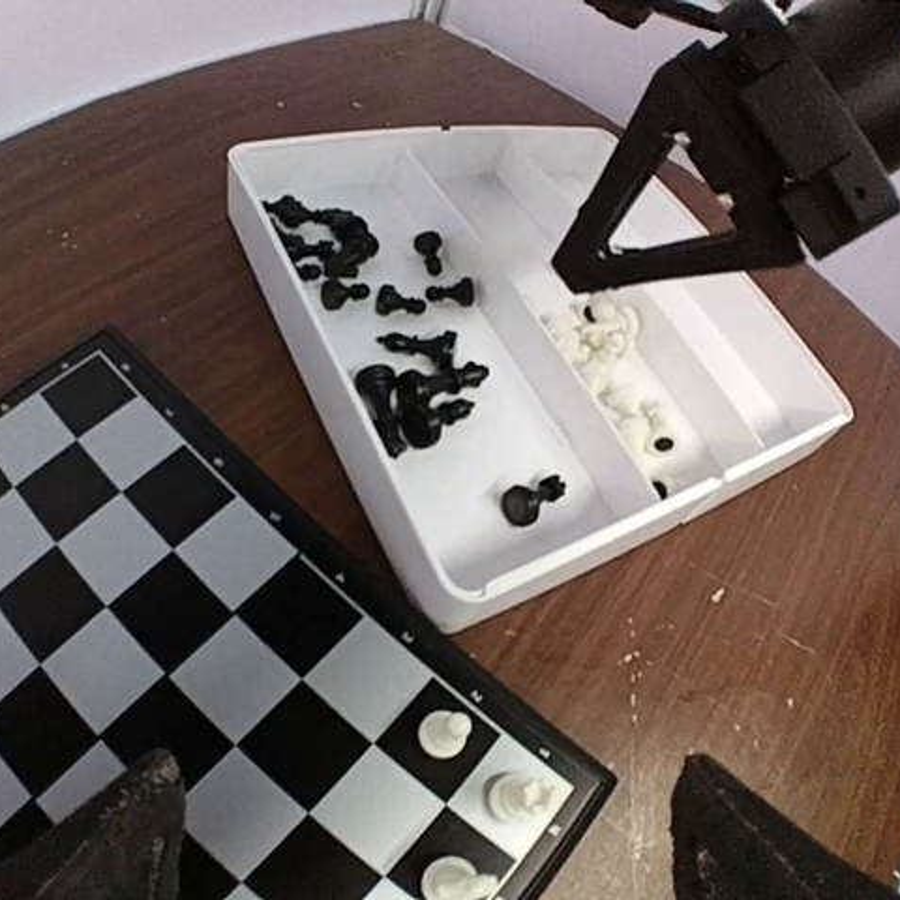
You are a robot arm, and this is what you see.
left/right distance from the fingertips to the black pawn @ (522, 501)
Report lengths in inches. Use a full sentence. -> To line the gripper up with the black pawn @ (522, 501), it needs to move 1.5 inches to the right.
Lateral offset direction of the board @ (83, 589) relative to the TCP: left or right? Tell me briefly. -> The board @ (83, 589) is positioned to the gripper's left.
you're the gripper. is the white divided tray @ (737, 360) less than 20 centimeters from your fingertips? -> No.
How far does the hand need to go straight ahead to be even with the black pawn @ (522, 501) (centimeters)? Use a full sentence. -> The approach depth from the fingertips to the black pawn @ (522, 501) is about 16.3 centimeters.
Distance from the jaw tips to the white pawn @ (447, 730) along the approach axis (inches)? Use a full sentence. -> Looking down the gripper's axis, the fingertips are behind the white pawn @ (447, 730) by 2.8 inches.
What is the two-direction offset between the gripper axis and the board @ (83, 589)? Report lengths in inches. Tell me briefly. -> It's 4.7 inches to the left and 1.3 inches down.
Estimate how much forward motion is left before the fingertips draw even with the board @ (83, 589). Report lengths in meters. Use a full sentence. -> The forward offset of the board @ (83, 589) from the gripper's fingertips along the approach axis is 0.096 meters.
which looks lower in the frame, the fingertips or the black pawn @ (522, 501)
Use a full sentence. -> The fingertips are lower in the frame.
